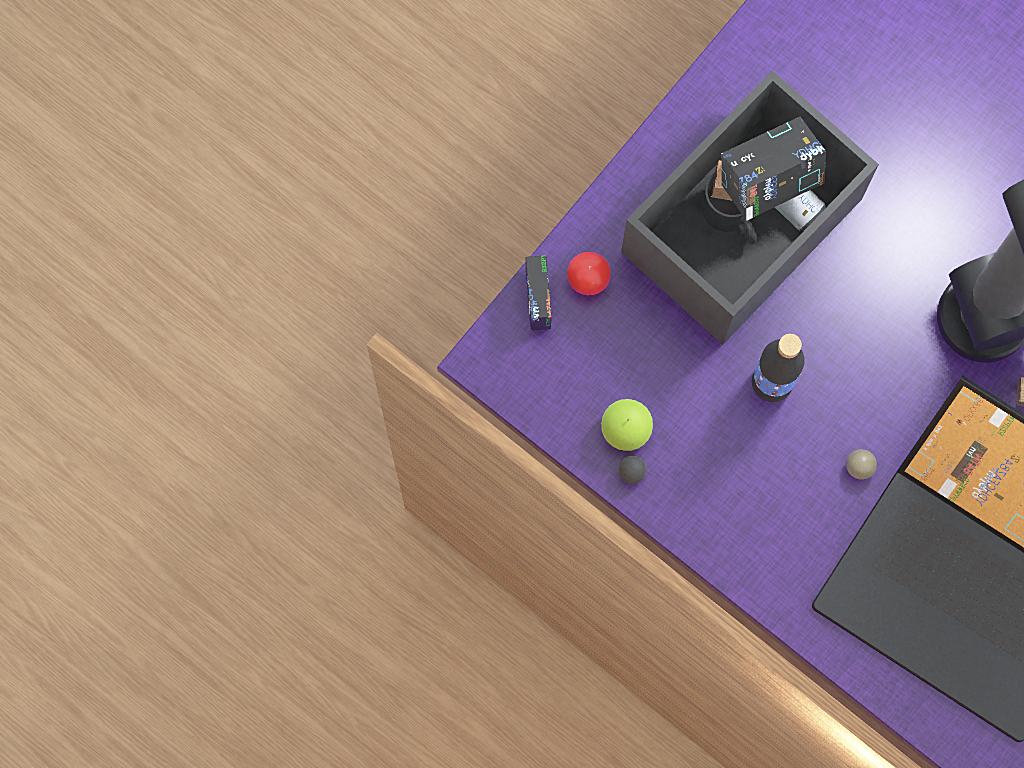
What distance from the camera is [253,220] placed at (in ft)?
14.62

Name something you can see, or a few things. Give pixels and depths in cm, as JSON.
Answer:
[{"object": "ball", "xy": [632, 469], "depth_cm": 354.1}, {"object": "laptop", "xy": [947, 561], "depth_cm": 354.1}]

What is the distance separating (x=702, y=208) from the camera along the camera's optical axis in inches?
143.62

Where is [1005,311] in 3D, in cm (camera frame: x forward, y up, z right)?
(343.8, 9.9, 67.3)

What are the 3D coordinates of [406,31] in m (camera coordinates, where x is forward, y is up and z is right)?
(4.534, 0.634, -0.190)

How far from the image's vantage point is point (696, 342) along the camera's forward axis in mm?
3621

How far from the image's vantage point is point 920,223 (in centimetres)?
366.0

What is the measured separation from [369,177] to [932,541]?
138.6cm

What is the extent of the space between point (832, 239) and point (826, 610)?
0.54 metres

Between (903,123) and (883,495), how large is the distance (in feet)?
1.83

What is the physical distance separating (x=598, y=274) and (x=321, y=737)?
1.11 meters

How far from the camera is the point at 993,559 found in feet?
11.62

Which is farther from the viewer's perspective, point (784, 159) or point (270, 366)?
point (270, 366)

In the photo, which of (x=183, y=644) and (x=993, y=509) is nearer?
(x=993, y=509)

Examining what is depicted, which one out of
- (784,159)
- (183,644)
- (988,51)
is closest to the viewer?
(784,159)

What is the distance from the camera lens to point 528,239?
4.45m

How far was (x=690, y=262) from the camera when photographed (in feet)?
11.95

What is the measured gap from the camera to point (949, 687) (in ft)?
11.49
